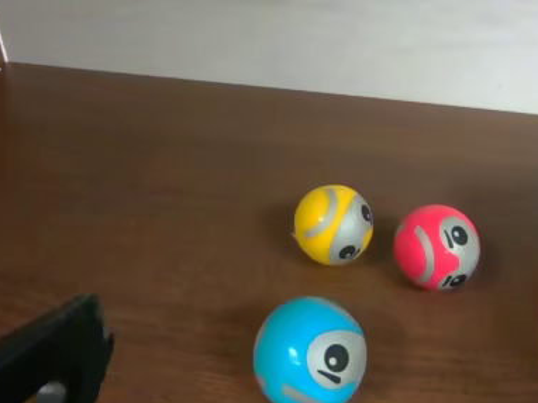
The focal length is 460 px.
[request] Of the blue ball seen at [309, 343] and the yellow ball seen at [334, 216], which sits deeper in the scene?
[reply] the yellow ball
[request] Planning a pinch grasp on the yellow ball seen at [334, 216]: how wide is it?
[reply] 56 mm
